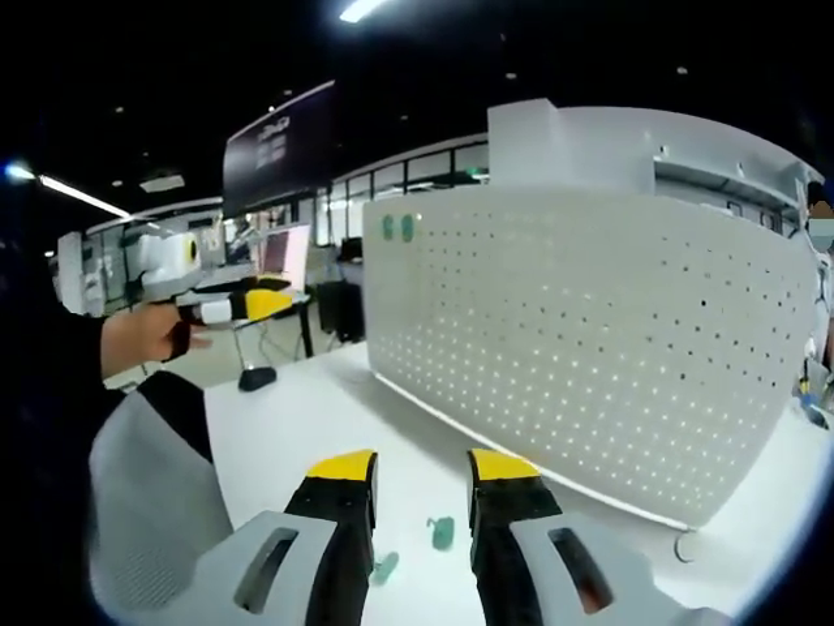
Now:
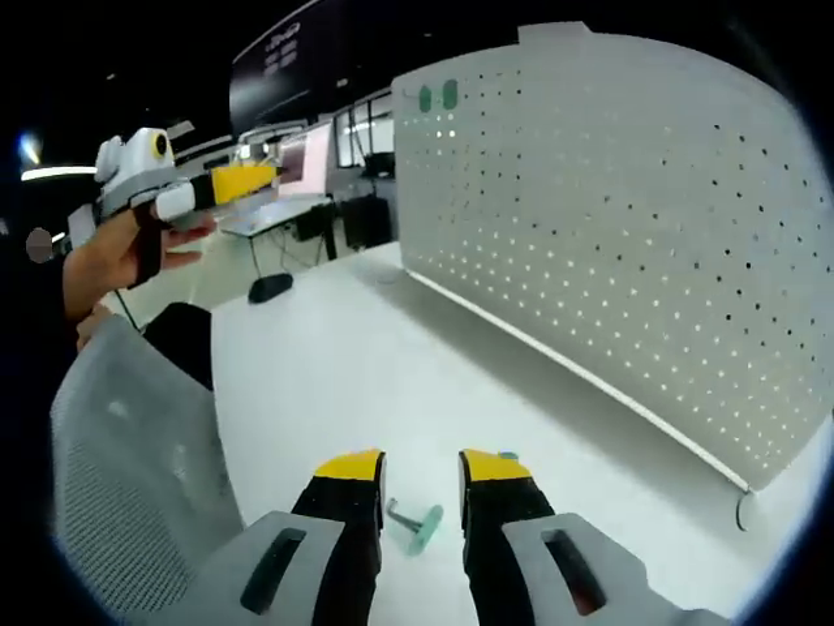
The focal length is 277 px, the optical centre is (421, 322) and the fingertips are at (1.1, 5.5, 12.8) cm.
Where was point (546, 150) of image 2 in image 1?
[502, 273]
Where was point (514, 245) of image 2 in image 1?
[468, 356]
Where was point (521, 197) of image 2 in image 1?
[477, 314]
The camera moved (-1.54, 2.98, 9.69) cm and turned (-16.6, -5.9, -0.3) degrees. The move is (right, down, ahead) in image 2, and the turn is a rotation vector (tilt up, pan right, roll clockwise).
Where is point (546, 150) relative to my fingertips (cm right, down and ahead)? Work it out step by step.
In image 1: (502, 273)
Lens distortion: too large to triangulate
Depth by eye ≈ 21.7 cm
Right of the camera ≈ 12.5 cm
Down from the camera ≈ -17.2 cm
From the fingertips = (right, down, depth) - fingertips = (12.5, -17.2, 21.7) - (1.1, 5.5, 12.8) = (11.4, -22.7, 8.9) cm
Is that point where the fingertips would close? no
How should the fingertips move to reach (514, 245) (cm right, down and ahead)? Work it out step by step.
In image 1: (468, 356)
Lens distortion: too large to triangulate
Depth by eye ≈ 30.5 cm
Right of the camera ≈ 10.9 cm
Down from the camera ≈ -9.0 cm
From the fingertips = (right, down, depth) - fingertips = (10.9, -9.0, 30.5) - (1.1, 5.5, 12.8) = (9.8, -14.5, 17.7) cm
Is that point where the fingertips would close? no
